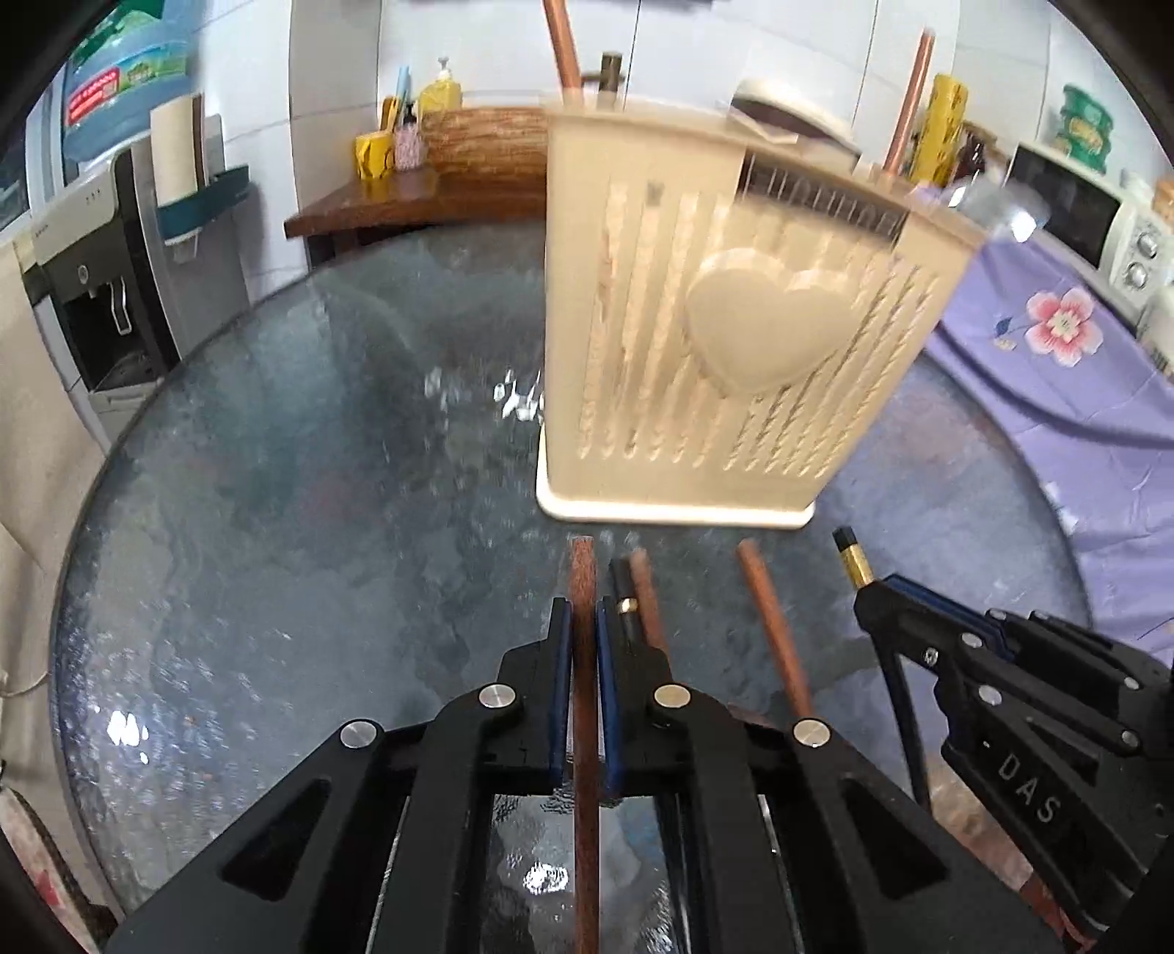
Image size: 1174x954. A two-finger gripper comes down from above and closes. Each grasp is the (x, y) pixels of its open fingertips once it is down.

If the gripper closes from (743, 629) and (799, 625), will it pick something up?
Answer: Yes

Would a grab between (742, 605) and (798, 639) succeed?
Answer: No

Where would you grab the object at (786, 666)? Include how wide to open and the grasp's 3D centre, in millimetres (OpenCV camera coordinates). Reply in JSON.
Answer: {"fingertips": [[740, 628], [798, 617]], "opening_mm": 29, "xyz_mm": [75, 53, 168]}

